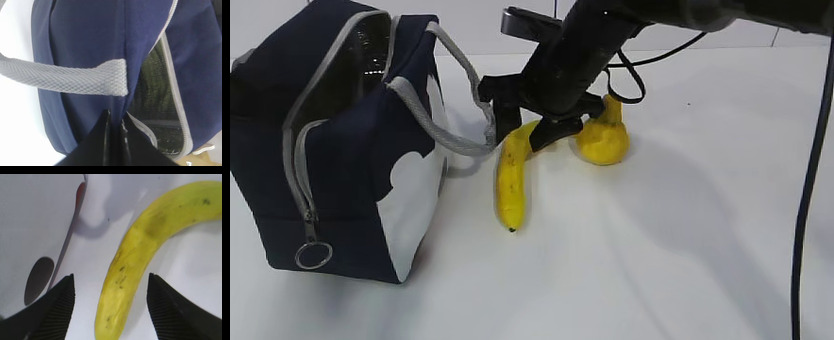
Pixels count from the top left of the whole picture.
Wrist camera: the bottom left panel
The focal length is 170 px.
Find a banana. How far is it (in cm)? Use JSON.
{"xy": [138, 260], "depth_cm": 14.4}
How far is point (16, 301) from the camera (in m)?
0.15
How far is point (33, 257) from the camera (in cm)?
15.2
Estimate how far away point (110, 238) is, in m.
0.19
